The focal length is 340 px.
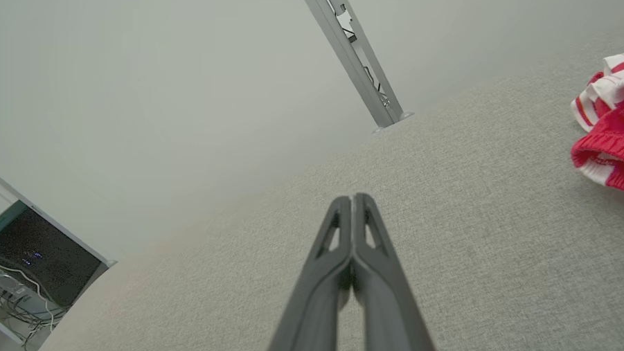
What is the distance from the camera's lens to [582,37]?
36.2 centimetres

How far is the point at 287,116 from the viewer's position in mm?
789

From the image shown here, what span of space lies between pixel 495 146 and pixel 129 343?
448 millimetres

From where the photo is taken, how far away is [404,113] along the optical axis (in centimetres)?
74.6

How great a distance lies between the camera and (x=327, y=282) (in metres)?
0.073

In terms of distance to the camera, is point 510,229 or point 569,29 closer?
point 510,229

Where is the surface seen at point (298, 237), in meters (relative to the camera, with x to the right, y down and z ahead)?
(-0.014, 0.065, 0.362)

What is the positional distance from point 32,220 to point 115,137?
116.5cm

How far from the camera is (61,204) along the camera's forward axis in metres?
1.018

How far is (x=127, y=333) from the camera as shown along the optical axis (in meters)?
0.429

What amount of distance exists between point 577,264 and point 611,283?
0.76 inches

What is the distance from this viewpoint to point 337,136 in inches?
31.53

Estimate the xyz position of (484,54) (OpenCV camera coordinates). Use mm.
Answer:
(350, -248, 654)

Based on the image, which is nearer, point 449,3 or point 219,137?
point 449,3

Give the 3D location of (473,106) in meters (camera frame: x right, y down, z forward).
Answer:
(0.188, -0.081, 0.378)

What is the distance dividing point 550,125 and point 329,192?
23.3 centimetres

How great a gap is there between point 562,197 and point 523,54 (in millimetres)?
558

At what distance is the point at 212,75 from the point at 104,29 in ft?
0.758

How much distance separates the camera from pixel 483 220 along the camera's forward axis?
0.793ft

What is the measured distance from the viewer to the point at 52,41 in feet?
2.499

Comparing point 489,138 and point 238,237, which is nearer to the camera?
point 489,138

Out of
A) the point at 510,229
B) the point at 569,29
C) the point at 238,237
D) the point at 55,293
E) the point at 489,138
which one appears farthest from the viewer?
the point at 55,293

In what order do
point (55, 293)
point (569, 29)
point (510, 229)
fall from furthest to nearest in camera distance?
point (55, 293) > point (569, 29) > point (510, 229)
